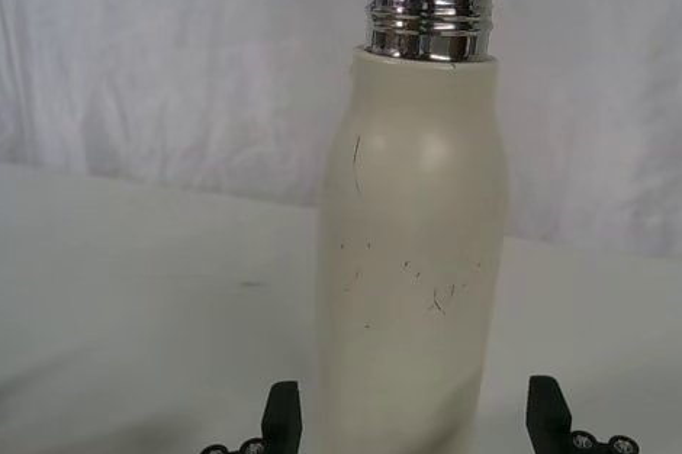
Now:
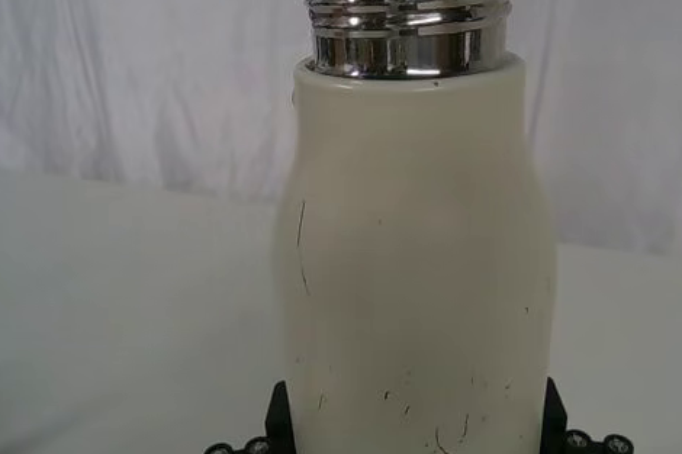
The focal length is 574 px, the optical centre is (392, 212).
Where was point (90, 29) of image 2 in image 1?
[19, 14]
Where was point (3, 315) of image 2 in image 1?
out of view
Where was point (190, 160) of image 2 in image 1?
[120, 149]
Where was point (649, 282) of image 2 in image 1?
[542, 260]
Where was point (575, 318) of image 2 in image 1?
hidden
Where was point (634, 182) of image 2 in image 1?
[530, 181]
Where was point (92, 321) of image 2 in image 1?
[46, 288]
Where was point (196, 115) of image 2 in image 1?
[130, 106]
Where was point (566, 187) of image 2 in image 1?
hidden
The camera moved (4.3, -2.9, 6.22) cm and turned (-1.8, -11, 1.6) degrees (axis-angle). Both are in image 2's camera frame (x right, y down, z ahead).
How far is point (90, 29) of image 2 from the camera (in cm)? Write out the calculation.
Match in image 1: (19, 14)
Lens distortion: small
With the camera's turn undone = (19, 14) rotated by (1.8, 11, -1.6) degrees = (152, 22)
Shift in x = 152 - 90 = 62 px
Pixels from centre = 152 - 392 = -240 px
Depth = (focal length * move right - pixels from centre * move ahead) / shift = (574 * 4.3 - (-240) * 6.22) / 62 = (2468.2 - (-1492.8)) / 62 = 3961 / 62 = 63.9 cm
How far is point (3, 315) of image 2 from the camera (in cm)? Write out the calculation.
Match in image 1: out of view, so can't triangulate
Estimated depth ≈ 42.0 cm
